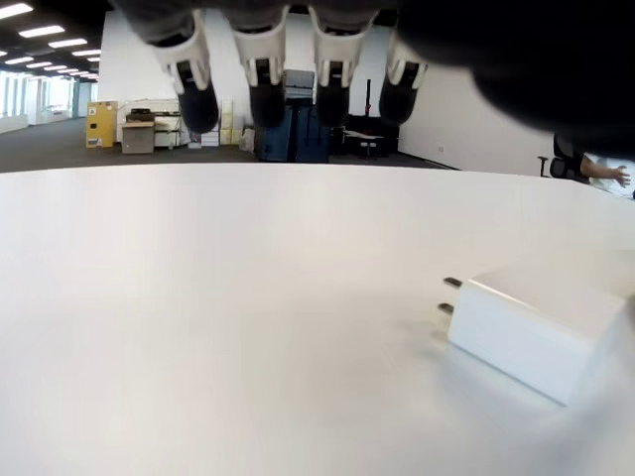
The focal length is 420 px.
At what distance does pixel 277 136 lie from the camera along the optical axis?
193.89 inches

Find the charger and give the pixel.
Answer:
(534,329)

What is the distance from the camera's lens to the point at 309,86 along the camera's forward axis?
17.481 ft
